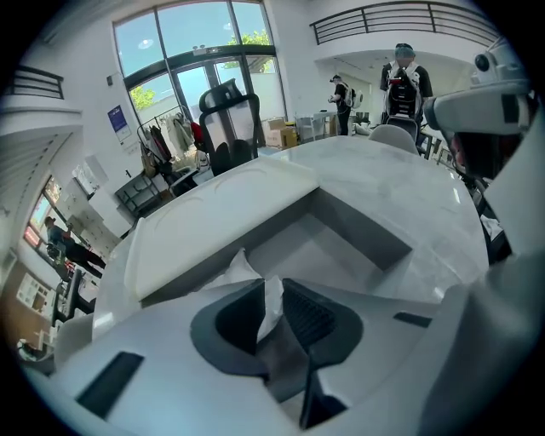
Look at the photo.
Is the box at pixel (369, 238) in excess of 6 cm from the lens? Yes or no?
Yes.
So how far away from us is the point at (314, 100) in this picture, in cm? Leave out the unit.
289.3
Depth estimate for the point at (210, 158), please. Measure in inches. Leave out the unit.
35.9
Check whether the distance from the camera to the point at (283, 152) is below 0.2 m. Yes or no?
No.
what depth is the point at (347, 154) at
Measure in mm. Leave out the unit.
377
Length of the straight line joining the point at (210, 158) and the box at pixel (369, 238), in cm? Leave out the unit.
110.6
